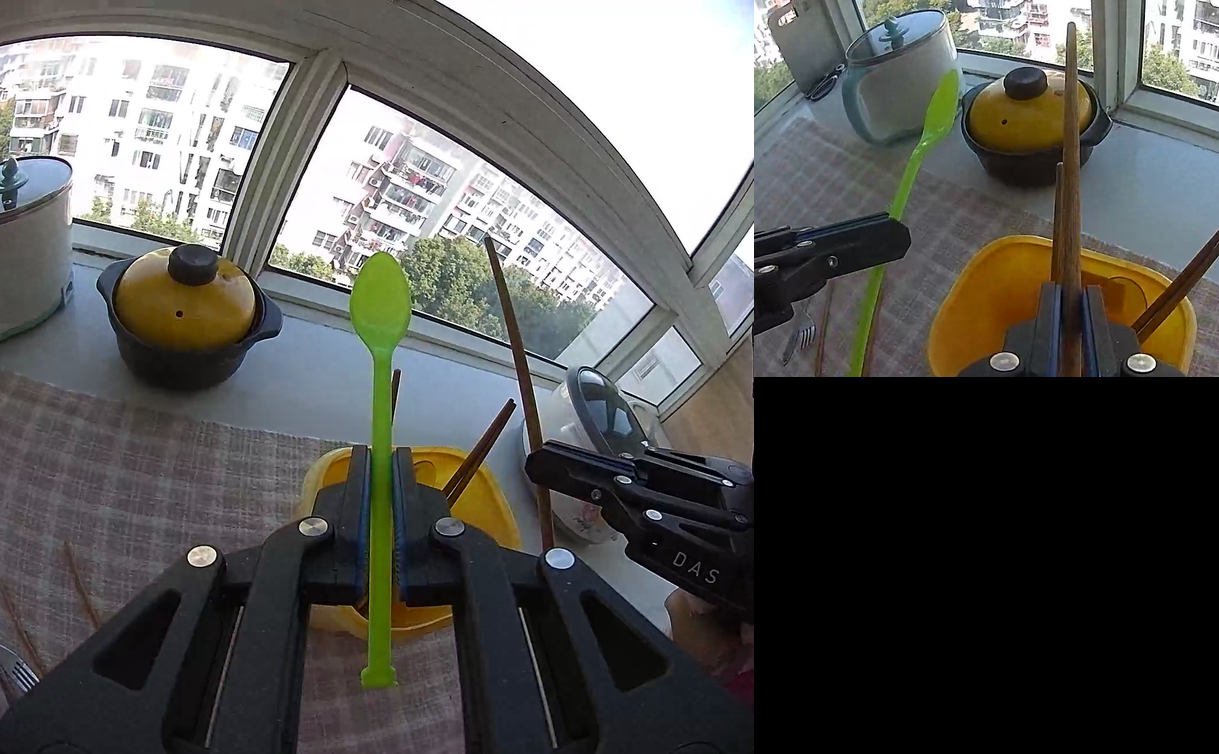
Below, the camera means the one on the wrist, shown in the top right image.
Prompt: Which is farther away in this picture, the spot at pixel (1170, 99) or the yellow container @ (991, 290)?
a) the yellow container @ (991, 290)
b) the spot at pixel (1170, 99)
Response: b)

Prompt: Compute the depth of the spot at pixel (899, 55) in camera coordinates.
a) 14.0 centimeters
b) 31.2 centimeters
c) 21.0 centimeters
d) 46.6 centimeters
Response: d)

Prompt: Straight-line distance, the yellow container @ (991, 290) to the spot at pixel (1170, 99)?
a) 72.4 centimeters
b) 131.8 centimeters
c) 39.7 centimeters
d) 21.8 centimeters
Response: c)

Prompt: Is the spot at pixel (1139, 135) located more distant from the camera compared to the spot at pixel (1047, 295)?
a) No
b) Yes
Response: b)

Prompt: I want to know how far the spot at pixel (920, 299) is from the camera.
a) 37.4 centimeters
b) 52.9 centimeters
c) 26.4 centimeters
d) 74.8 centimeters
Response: a)

